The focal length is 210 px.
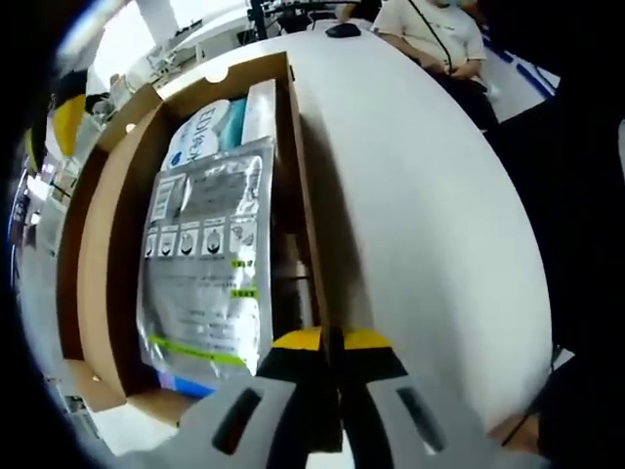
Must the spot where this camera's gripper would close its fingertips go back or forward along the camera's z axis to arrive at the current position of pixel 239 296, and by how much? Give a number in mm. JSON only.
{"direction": "back", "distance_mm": 24}

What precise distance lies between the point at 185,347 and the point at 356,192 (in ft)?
0.613

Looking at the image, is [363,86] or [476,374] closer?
[476,374]

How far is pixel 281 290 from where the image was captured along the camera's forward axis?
135 millimetres

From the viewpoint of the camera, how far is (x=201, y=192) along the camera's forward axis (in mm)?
123

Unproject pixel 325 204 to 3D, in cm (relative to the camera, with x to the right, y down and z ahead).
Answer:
(-0.1, -2.8, 18.7)

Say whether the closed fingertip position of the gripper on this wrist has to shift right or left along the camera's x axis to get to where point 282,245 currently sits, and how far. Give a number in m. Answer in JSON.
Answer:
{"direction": "left", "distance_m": 0.029}

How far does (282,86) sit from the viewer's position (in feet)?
0.560

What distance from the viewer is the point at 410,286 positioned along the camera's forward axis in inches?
6.26

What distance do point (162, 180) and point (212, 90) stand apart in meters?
0.114

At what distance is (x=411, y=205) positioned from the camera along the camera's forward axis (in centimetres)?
18.1

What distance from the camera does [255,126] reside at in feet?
0.456

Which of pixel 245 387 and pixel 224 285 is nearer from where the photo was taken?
pixel 245 387

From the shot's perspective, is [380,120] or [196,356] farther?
[380,120]

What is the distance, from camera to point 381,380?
0.060m

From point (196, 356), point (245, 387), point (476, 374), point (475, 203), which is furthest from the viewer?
point (475, 203)

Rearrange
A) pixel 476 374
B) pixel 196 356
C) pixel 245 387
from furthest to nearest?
pixel 476 374
pixel 196 356
pixel 245 387

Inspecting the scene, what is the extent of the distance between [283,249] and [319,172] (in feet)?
0.304

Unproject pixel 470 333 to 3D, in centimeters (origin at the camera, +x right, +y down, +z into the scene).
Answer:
(13.3, 9.1, 14.0)

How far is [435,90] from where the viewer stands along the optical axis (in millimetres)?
239

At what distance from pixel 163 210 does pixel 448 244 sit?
0.807 feet

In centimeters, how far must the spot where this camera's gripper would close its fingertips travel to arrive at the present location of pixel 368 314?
4.9

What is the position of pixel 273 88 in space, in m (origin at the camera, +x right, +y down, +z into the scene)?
(-0.051, -0.143, 0.157)

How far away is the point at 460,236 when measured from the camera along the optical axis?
168mm

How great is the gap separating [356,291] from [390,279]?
0.097ft

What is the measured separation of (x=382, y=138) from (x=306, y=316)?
197 millimetres

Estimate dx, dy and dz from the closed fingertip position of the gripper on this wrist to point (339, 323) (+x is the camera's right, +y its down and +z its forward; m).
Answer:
(0.013, 0.020, 0.030)
